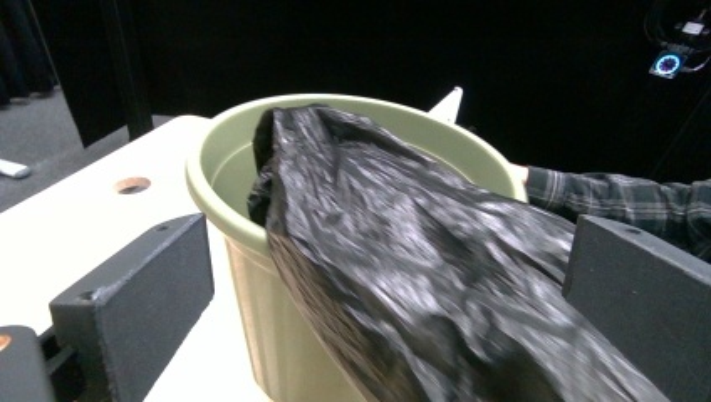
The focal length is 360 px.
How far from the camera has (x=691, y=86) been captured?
1113 mm

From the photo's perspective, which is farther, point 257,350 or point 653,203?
point 653,203

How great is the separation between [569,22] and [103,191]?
1.308 metres

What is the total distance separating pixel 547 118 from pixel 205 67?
1.346 meters

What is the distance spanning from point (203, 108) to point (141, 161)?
3.824 ft

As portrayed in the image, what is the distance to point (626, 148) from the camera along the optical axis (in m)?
1.286

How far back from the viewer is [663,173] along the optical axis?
1171mm

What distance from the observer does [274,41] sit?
136.6cm

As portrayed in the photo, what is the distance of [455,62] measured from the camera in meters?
1.263

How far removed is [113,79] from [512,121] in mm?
1560

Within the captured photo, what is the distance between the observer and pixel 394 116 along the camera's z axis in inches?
12.57

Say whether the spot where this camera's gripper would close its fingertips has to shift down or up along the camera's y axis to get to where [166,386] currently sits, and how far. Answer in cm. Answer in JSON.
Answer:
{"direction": "down", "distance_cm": 14.4}

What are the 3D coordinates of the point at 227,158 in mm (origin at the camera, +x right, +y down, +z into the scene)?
(-92, -30, 262)

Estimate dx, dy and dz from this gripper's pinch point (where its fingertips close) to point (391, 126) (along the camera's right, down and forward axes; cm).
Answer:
(2.3, -7.2, 21.0)

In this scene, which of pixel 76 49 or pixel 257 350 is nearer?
pixel 257 350

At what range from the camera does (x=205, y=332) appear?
1.098ft

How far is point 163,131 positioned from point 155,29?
3.520 ft

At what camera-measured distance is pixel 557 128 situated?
1.308 meters

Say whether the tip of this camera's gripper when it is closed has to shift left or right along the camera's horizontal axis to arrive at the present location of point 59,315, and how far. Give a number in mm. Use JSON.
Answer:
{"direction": "left", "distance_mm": 57}

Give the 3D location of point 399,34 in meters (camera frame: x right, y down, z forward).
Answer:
(0.160, -0.576, 1.253)

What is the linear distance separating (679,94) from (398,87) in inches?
35.30

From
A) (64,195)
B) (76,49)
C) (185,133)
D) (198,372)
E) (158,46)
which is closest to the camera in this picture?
(198,372)

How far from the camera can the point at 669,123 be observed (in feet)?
3.809

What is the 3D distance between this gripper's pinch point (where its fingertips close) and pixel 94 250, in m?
0.415

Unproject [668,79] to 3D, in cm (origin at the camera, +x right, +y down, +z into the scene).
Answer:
(98.7, -38.0, 113.1)

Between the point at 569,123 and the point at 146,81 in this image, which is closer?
the point at 569,123

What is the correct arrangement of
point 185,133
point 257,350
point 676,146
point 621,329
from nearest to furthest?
point 621,329
point 257,350
point 185,133
point 676,146
